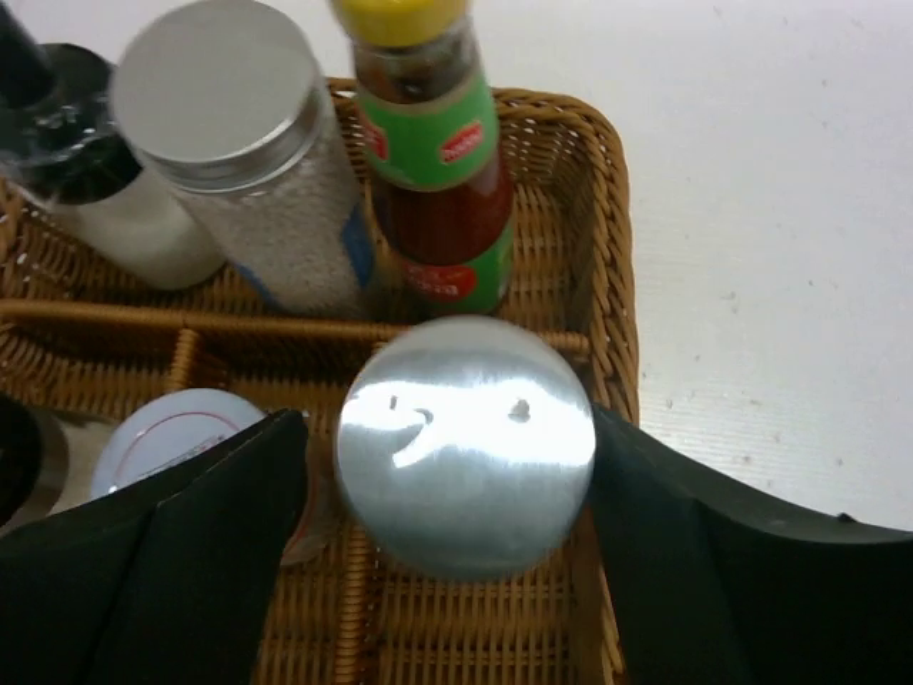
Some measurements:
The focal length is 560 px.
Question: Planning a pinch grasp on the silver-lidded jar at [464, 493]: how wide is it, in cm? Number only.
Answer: 5.3

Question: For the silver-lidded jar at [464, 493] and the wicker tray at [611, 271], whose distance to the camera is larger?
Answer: wicker tray

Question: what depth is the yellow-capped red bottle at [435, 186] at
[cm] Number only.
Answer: 16.8

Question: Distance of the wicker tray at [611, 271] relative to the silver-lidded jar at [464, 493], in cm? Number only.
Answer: 15.6

